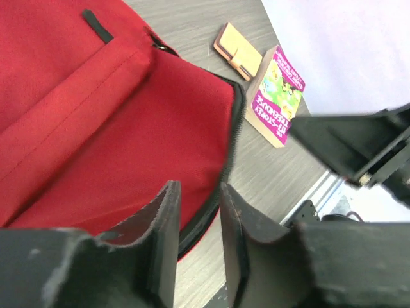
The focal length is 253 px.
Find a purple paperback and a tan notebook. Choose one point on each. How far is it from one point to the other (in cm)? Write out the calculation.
Purple paperback: pixel (275, 96), depth ≈ 54.7 cm
Tan notebook: pixel (238, 50), depth ≈ 50.7 cm
Gap in the image plane ≈ 11.9 cm
Depth gap = 54.7 − 50.7 = 4.0 cm
Straight-line distance = √(gap in the image plane² + depth gap²) = √(11.9² + 4.0²) = 12.6 cm
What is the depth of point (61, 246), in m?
0.03
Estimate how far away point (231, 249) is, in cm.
8.8
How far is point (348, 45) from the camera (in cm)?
56.8
